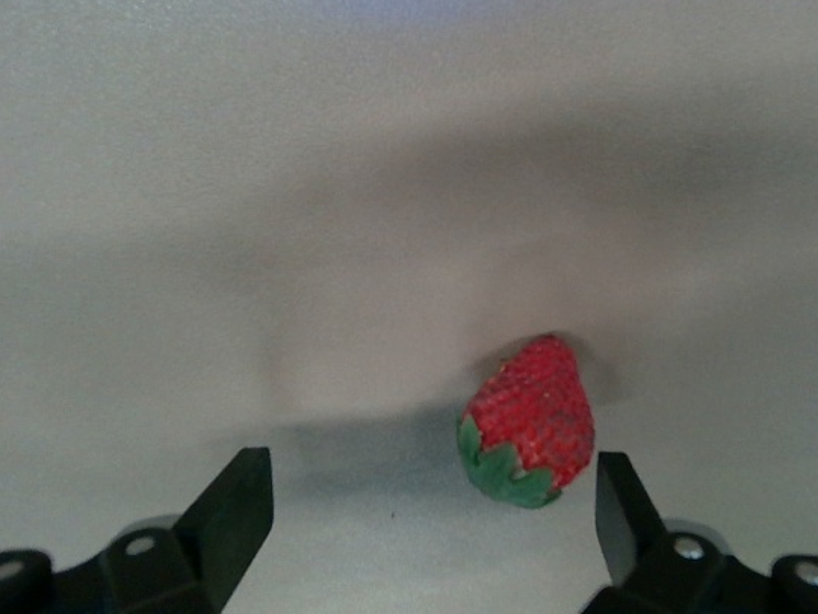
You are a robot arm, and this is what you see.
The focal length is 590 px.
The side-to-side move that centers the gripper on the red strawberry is 2cm right.
